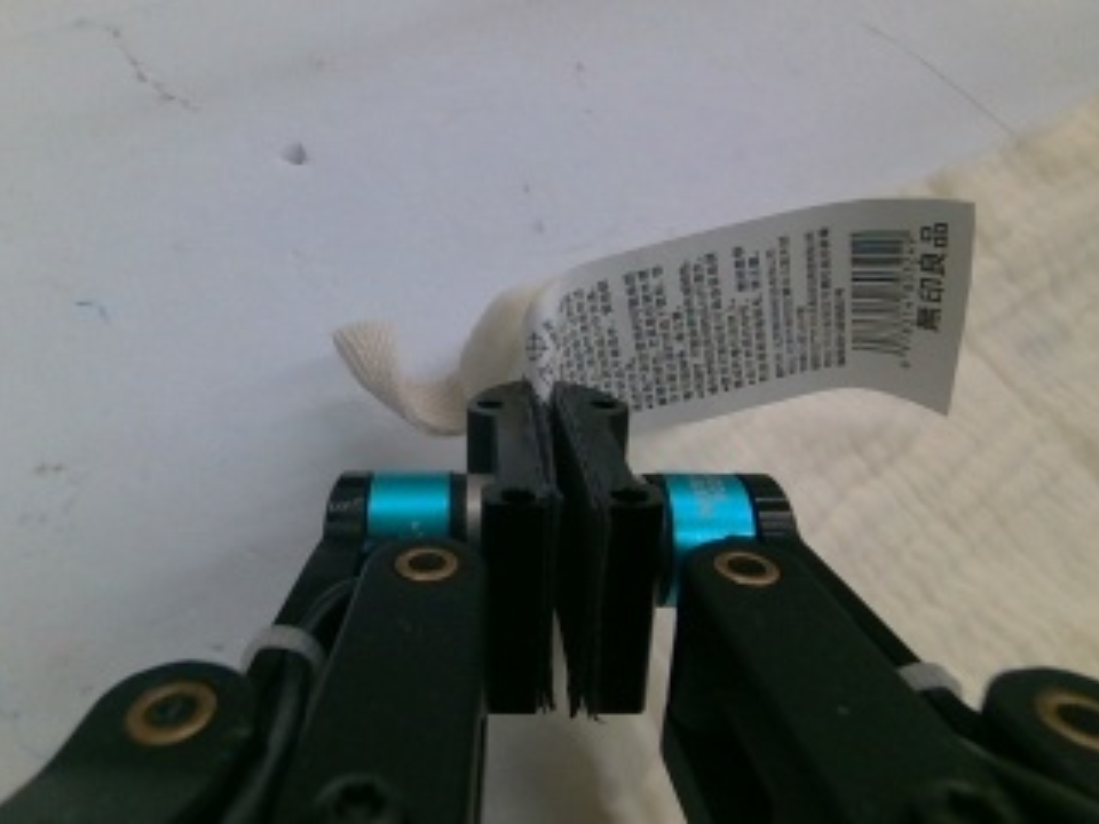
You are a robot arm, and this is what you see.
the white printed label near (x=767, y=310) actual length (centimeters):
8
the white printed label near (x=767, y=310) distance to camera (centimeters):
13
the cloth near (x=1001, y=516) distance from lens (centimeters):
15
